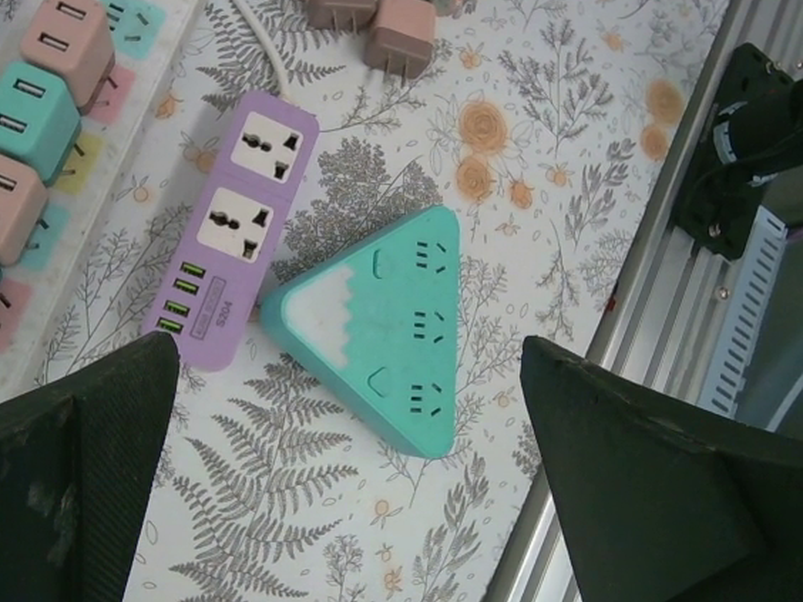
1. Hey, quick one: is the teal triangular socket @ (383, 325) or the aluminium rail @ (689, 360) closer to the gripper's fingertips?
the teal triangular socket
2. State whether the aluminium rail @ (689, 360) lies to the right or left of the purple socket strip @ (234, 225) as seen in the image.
right
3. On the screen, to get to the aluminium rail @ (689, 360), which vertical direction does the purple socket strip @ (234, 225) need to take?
down
